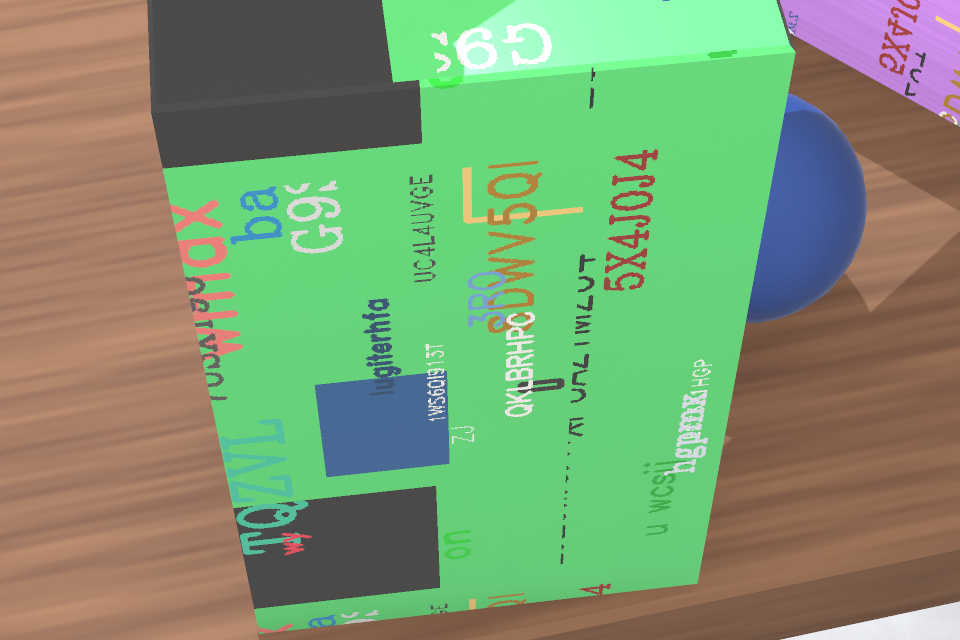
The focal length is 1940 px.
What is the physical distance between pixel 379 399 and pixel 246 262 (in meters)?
0.046

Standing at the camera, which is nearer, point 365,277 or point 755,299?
point 365,277

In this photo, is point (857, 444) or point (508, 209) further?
point (857, 444)

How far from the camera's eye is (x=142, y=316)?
45.0cm

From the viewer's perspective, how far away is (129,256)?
0.460m

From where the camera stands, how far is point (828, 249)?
1.364 ft

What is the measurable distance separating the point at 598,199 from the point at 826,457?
148mm

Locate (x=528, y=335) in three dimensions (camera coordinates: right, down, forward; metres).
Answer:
(0.008, 0.003, 0.327)

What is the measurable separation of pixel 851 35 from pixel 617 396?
17.9cm

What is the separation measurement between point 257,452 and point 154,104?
9.1cm

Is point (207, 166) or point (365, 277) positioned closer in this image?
point (207, 166)

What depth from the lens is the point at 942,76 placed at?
47.5 cm

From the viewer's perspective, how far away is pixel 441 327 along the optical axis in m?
0.322

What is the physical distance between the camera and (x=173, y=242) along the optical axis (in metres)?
0.463

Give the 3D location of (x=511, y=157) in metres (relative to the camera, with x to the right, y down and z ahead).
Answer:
(0.005, -0.024, 0.289)

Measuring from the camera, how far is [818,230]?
412mm

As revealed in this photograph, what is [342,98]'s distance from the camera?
27.4cm
